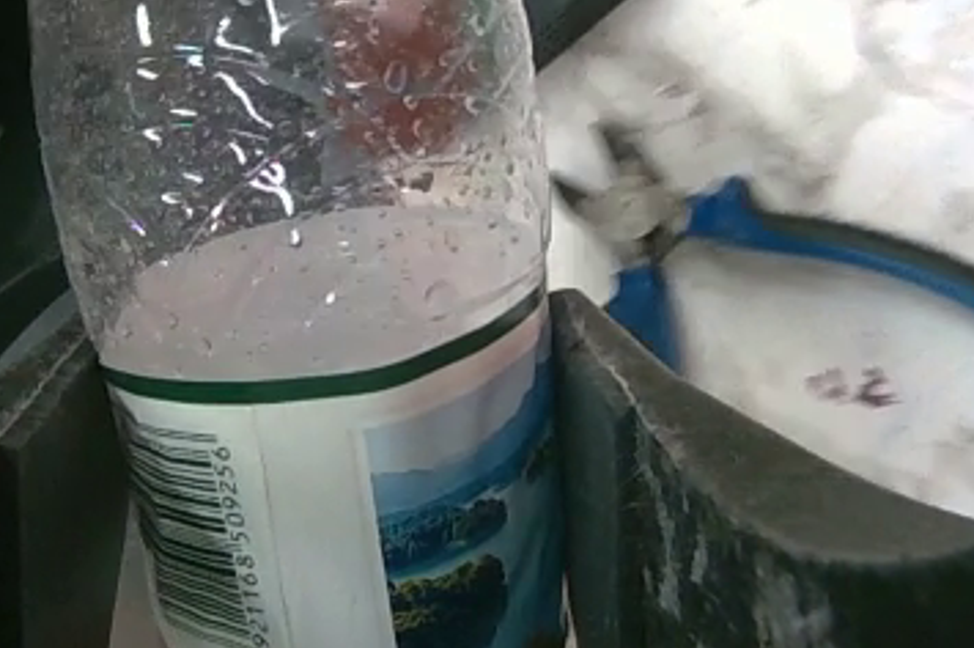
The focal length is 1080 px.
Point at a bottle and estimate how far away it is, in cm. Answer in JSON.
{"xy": [289, 81], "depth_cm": 10.0}
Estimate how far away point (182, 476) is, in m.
0.109
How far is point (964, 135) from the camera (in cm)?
27.8
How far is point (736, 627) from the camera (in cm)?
6.3
